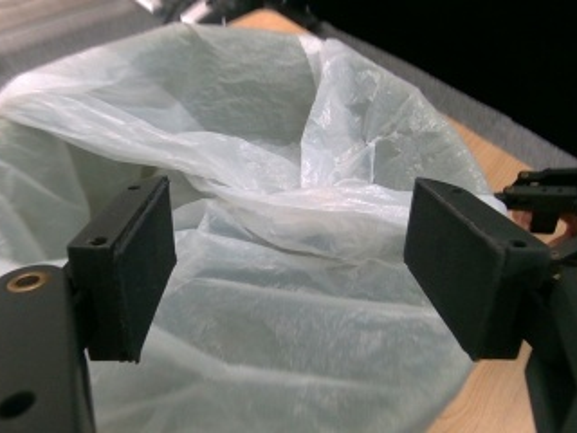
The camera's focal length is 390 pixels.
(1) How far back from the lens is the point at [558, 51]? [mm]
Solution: The depth is 1196 mm.
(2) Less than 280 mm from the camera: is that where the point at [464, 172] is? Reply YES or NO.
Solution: YES
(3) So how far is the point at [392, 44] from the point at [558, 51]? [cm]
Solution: 55.5 cm
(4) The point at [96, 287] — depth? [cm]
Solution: Roughly 7.3 cm.
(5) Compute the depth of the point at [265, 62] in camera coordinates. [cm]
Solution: 22.8 cm.
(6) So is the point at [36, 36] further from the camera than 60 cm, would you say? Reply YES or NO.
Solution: YES
